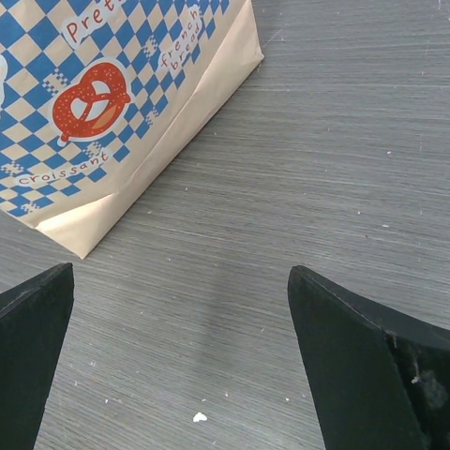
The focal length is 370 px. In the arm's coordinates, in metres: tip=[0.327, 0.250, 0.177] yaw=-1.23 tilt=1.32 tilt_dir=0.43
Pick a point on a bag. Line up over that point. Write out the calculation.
Bag: pixel (52, 107)
Going straight down, the gripper lands at: (253, 332)
Offset right in the image: about -0.079 m
Offset up in the image: about 0.110 m
Image right, in the arm's axes = (cos(yaw), sin(yaw)) = (cos(-1.23), sin(-1.23)) = (0.334, -0.942)
Image up, in the arm's axes = (-sin(yaw), cos(yaw)) = (0.942, 0.334)
Move = offset right * image right + offset up * image up = -0.079 * (0.334, -0.942) + 0.110 * (0.942, 0.334) = (0.077, 0.111) m
New position = tip + move = (0.327, 0.250) + (0.077, 0.111) = (0.404, 0.361) m
Length of the move = sqrt(0.077^2 + 0.111^2) = 0.135 m
Already lined up (within 0.02 m)? 0.135 >= 0.02, so no
